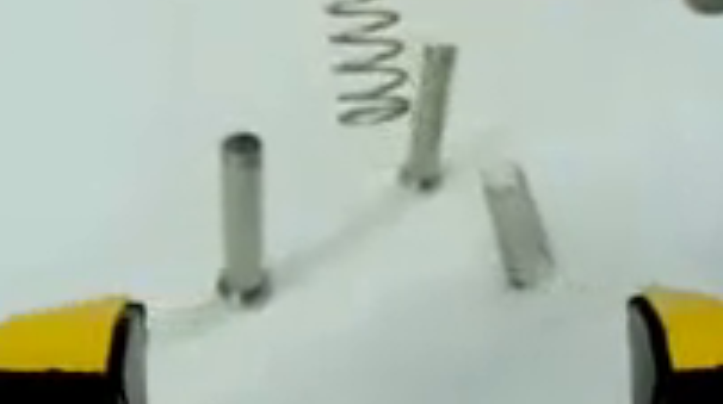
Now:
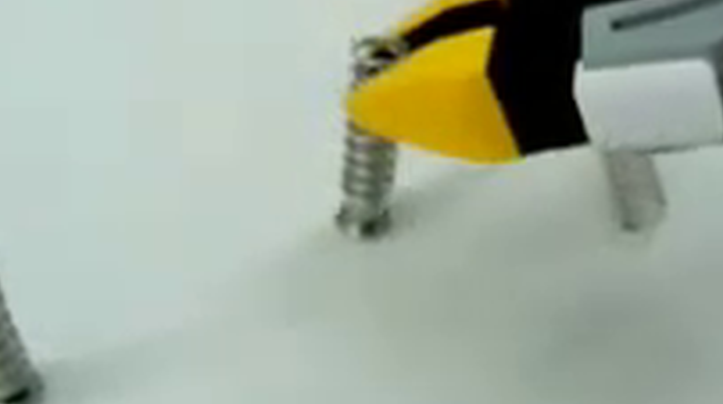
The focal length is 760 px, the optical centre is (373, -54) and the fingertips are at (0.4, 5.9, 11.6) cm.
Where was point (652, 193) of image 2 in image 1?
[538, 248]
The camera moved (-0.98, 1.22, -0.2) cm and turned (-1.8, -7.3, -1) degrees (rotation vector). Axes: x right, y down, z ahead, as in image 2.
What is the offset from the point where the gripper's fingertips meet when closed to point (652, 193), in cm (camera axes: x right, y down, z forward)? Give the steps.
Same point in image 1: (538, 248)
Lens distortion: large, but it mostly cancels out here
Corrected for the turn = (538, 248) rotated by (1.8, 7.3, 1) degrees = (635, 235)
Parallax in y = 235 − 193 = 42 px
Pixels from centre = 235 − (-54) = 289 px
Depth = (focal length × move down − pixels from centre × move ahead) ÷ parallax = (760 × 1.22 − 289 × (-0.2)) ÷ 42 = (927.2 − (-57.8)) ÷ 42 = 985 ÷ 42 = 23.5 cm
Right of the camera ≈ 9.4 cm
Down from the camera ≈ 8.3 cm
Offset = (right, down, depth) − fingertips = (9.4, 8.3, 23.5) − (0.4, 5.9, 11.6) = (9.0, 2.4, 11.9) cm
If I closed now, would that point be between the fingertips? no
